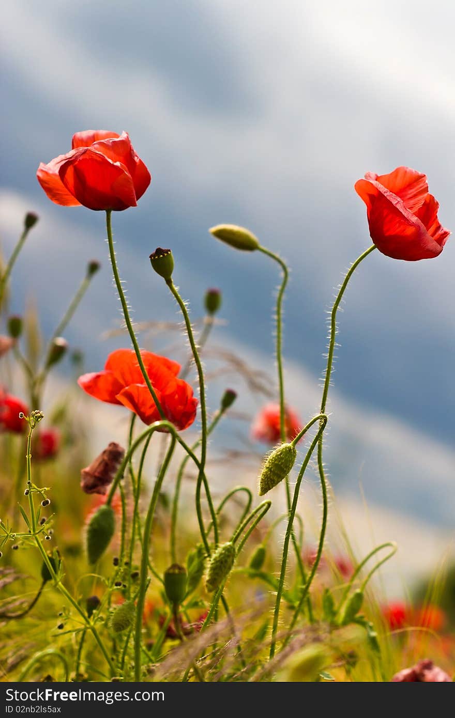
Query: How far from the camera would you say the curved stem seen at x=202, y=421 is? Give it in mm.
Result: approx. 500 mm
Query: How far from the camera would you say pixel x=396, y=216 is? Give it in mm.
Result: approx. 495 mm
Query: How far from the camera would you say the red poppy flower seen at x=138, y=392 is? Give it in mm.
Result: approx. 503 mm
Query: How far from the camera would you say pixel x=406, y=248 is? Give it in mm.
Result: approx. 503 mm
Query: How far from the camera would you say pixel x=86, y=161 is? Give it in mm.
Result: approx. 490 mm
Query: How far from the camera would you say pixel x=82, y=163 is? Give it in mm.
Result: approx. 491 mm
